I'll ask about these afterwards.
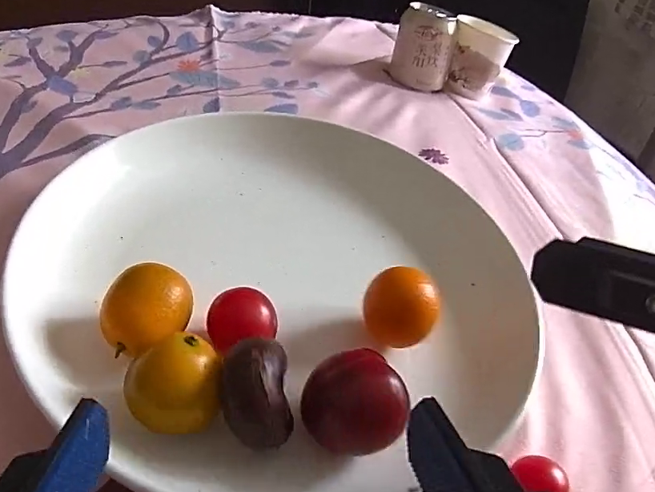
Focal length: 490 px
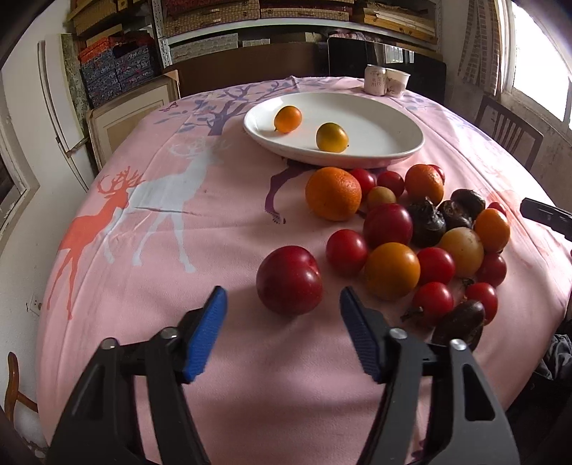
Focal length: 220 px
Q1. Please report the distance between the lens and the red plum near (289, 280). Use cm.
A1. 11.2 cm.

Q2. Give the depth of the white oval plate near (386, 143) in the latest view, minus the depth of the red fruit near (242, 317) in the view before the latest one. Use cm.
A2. 7.4 cm.

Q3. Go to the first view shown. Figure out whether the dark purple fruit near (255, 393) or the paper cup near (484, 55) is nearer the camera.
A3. The dark purple fruit.

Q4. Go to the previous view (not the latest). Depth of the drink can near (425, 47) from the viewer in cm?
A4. 45.8 cm.

